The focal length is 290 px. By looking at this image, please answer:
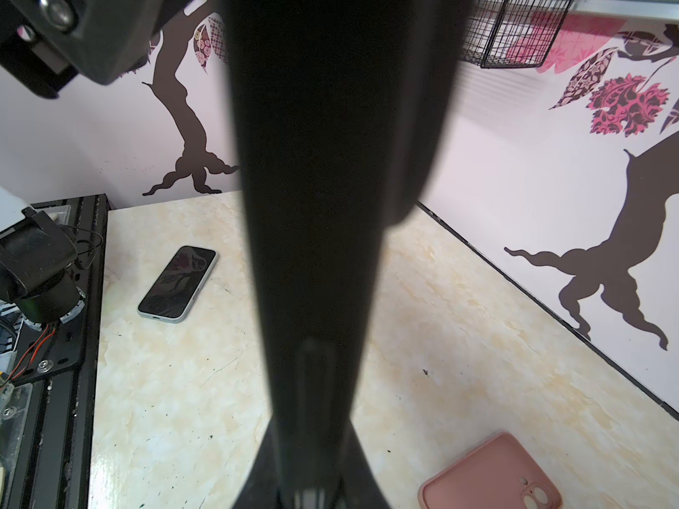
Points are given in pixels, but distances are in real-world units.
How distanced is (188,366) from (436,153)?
0.411 meters

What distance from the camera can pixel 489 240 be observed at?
0.678 m

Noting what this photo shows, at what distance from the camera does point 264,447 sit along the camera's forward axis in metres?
0.068

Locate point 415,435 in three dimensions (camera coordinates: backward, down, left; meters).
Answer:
(-0.369, 0.206, -0.090)

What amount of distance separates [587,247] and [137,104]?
88.1cm

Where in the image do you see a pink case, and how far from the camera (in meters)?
[490, 478], 0.352 meters

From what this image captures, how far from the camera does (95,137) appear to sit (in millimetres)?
525

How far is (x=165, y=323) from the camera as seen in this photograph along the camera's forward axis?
402 millimetres

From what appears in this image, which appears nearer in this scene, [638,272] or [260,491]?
[260,491]

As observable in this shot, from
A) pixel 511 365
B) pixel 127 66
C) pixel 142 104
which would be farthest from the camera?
pixel 142 104

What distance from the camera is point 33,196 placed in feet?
1.735

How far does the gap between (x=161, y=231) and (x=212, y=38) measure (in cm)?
38.0

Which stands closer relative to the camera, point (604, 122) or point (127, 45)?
point (127, 45)

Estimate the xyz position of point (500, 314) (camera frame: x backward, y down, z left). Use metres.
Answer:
(-0.541, 0.098, -0.278)

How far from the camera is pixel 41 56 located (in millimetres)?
84

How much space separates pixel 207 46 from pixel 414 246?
582 mm

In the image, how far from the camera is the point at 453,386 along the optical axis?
42.5 centimetres

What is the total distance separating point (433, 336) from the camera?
18.88 inches

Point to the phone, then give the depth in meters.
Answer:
(178,283), 0.447 meters
